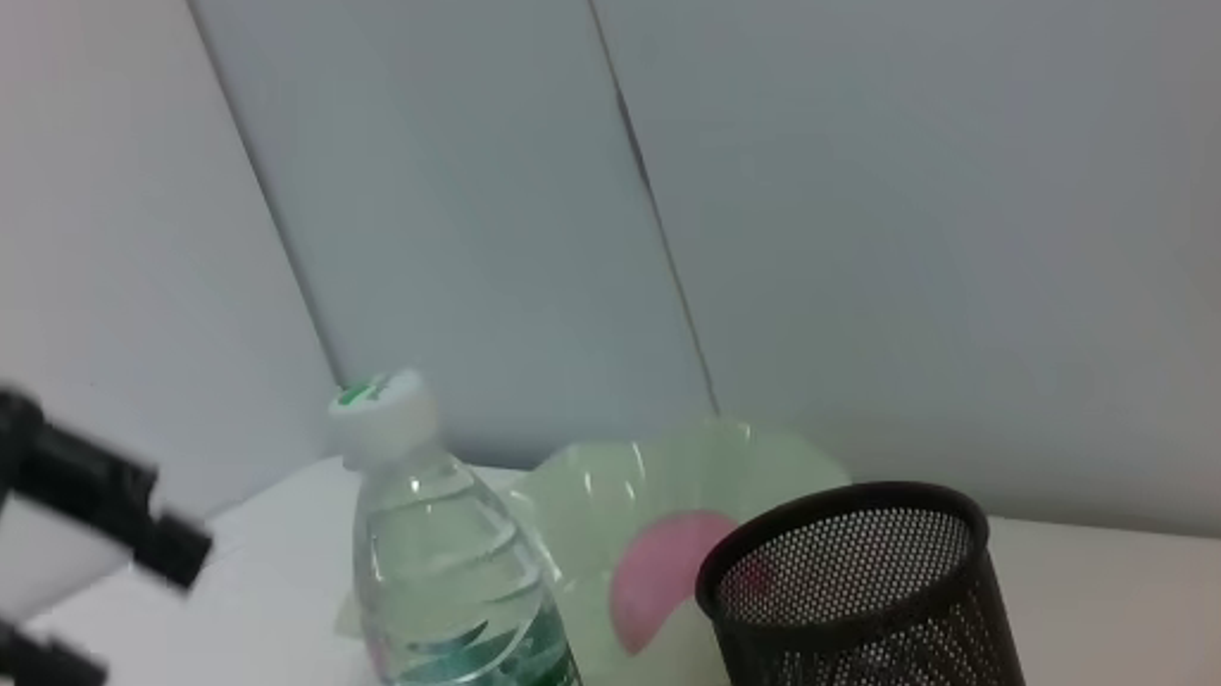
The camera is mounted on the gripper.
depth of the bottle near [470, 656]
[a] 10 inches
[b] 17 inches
b
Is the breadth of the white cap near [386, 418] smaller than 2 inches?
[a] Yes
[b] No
a
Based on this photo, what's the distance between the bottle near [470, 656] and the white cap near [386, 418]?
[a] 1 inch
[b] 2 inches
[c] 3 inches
c
